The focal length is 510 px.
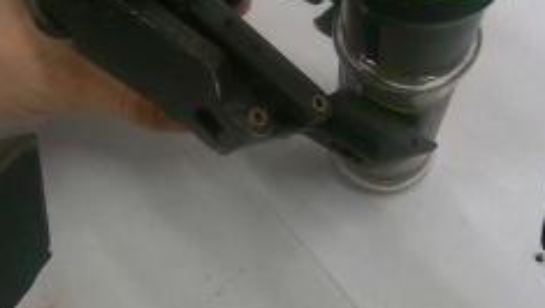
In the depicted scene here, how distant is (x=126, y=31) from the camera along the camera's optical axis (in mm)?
115

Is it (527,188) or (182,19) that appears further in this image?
(527,188)

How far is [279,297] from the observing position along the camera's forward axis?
0.628ft

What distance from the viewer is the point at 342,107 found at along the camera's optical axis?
14.9 cm

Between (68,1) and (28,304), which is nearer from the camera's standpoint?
(68,1)

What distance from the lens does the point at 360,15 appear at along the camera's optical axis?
0.420 ft

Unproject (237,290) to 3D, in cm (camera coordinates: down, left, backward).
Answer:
(5.1, 1.3, -19.4)

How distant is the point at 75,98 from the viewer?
15.2cm

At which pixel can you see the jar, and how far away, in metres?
[404,40], 0.126 metres

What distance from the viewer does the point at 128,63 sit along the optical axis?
0.407 feet

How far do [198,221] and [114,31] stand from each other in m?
0.108

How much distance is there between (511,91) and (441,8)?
130 mm

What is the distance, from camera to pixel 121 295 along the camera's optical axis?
19.6cm

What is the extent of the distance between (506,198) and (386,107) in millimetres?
83

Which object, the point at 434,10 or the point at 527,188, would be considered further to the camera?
the point at 527,188

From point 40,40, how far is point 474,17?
11.9 cm

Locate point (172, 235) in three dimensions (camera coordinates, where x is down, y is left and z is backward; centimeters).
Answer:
(3.3, 4.1, -20.6)

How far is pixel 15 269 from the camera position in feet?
0.257
